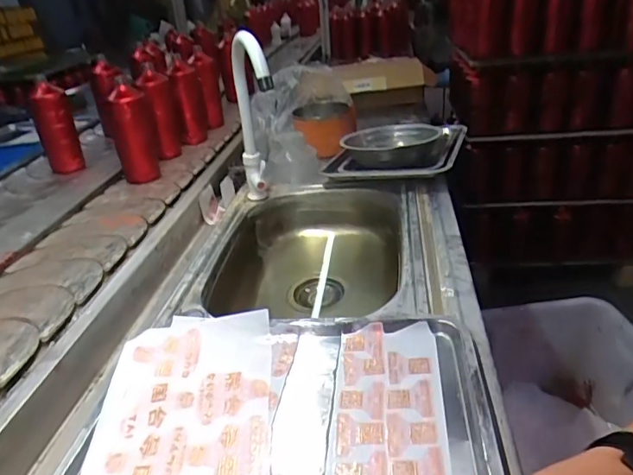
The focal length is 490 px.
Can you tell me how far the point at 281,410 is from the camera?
1.656 ft

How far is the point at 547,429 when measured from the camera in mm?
1199

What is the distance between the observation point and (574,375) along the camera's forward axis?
136.8 cm

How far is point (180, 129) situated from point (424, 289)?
0.861 meters

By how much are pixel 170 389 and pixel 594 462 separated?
417 mm

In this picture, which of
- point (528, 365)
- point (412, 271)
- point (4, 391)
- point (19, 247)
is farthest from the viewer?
point (528, 365)

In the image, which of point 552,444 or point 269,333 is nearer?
point 269,333

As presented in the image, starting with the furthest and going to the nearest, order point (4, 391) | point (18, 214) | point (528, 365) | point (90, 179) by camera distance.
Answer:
point (528, 365), point (90, 179), point (18, 214), point (4, 391)

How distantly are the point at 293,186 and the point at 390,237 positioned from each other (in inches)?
9.20

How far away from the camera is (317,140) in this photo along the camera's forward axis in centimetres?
124.5

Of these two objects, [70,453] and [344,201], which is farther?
[344,201]

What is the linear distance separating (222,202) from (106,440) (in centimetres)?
61.4

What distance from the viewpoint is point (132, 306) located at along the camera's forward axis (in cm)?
72.5

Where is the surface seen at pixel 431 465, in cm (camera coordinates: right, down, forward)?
(9.9, 19.5, 42.4)

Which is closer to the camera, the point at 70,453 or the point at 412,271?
the point at 70,453

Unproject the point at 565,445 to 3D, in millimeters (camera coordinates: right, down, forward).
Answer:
(602, 502, 1196)

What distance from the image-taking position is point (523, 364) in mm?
1357

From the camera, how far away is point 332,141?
1.239 meters

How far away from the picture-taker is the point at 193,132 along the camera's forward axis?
52.20 inches

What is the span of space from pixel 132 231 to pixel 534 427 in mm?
1029

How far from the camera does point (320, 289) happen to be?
2.750 ft

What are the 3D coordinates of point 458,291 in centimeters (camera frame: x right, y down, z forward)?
(18.5, 7.0, 64.5)

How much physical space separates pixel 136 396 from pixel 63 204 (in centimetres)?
64.7
